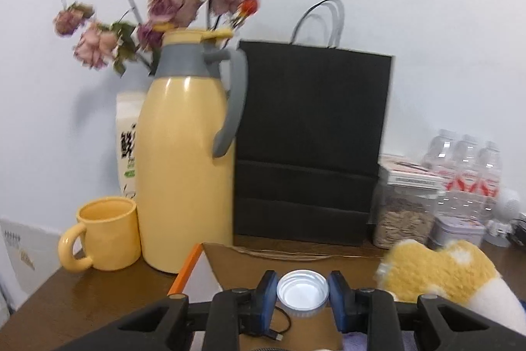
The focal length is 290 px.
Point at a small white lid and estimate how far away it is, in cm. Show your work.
Position in the image: (303, 292)
Edges: (303, 269), (303, 317)
Size in the image = 317 - 269 = 48 px
Physical size ~ 2.5 cm
Distance from the camera = focal length * physical size / size in the image = 290 * 2.5 / 48 = 15.1 cm
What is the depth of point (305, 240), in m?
0.498
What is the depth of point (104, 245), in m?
0.314
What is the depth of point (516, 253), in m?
0.528
